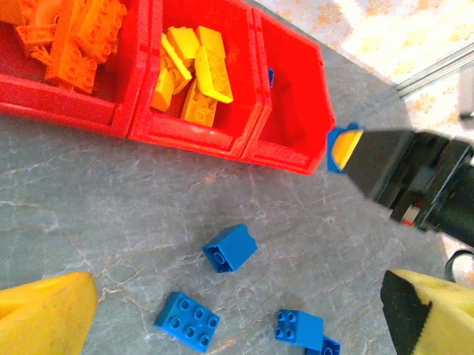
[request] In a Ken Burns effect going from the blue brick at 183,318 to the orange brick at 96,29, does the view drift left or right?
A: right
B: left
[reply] B
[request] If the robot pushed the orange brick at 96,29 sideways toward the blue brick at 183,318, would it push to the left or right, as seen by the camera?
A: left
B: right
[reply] B
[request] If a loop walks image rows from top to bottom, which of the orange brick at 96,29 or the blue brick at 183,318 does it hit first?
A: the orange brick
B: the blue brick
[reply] A
